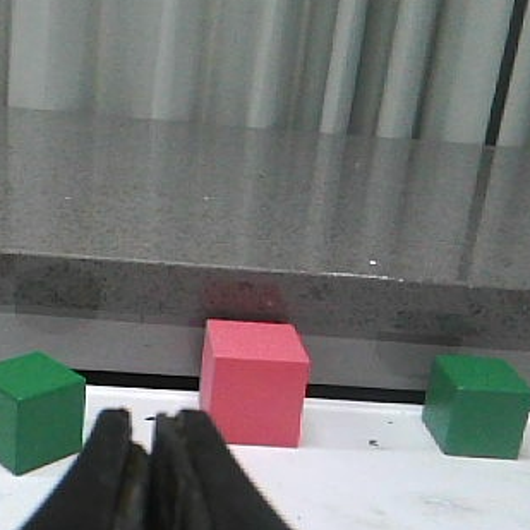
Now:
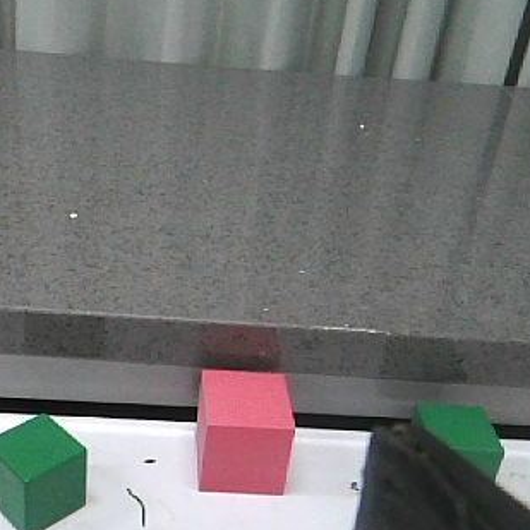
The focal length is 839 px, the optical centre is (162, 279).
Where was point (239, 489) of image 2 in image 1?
[249, 440]
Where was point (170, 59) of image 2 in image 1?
[159, 116]
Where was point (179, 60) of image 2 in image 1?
[168, 118]
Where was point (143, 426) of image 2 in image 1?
[142, 391]
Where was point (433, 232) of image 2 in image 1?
[434, 222]
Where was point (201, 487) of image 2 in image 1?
hidden
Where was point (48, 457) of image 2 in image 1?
[44, 381]
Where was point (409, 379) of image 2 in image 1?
[424, 336]
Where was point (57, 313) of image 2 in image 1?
[54, 256]
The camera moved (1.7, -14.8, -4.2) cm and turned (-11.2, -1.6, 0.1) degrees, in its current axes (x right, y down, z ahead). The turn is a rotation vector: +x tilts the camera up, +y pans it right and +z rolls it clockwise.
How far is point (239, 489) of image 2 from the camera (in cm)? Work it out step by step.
In image 1: (249, 440)
Lens distortion: small
Corrected for the turn = (249, 440) rotated by (11.2, 1.6, -0.1) degrees = (271, 274)
Shift in y = 274 - 489 = -215 px
Pixels from centre = 274 - 279 = -5 px
Depth = (focal length × move down - pixels from centre × move ahead) / shift = (839 × (-14.8) - (-5) × (-4.2)) / (-215) = (-12417.2 - 21) / (-215) = -12438.2 / (-215) = 57.9 cm
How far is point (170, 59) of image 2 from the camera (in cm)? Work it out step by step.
In image 1: (159, 116)
Lens distortion: small
Corrected for the turn = (159, 116) rotated by (11.2, 1.6, -0.1) degrees = (183, -63)
Shift in y = -63 - 59 = -122 px
Pixels from centre = -63 - 279 = -342 px
Depth = (focal length × move down - pixels from centre × move ahead) / shift = (839 × (-14.8) - (-342) × (-4.2)) / (-122) = (-12417.2 - 1436.4) / (-122) = -13853.6 / (-122) = 113.6 cm
